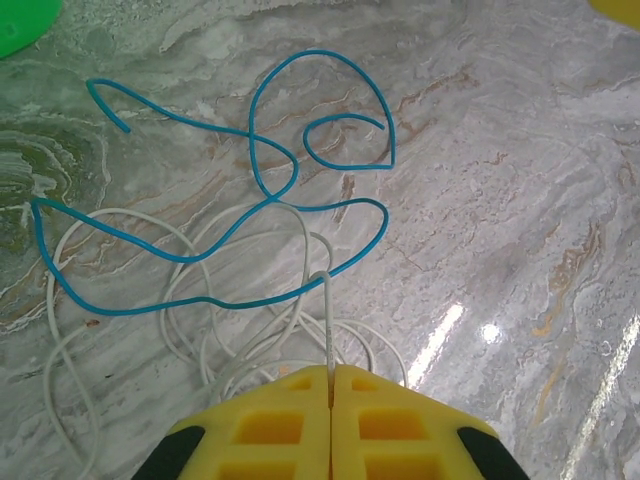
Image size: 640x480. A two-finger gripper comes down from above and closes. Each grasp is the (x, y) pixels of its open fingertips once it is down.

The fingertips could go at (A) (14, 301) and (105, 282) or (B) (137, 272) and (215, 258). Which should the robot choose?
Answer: A

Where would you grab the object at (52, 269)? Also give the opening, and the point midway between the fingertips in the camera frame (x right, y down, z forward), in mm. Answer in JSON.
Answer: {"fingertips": [[12, 302], [106, 290]], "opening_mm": 29, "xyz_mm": [-92, 19, 136]}

